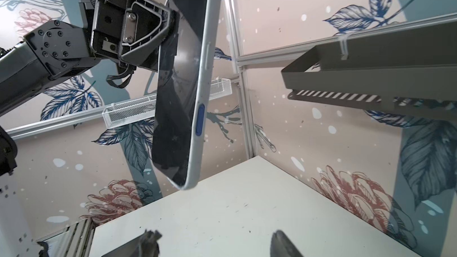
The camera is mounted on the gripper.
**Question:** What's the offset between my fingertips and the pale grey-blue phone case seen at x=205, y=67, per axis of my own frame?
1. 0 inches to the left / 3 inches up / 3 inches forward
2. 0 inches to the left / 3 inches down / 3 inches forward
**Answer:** 1

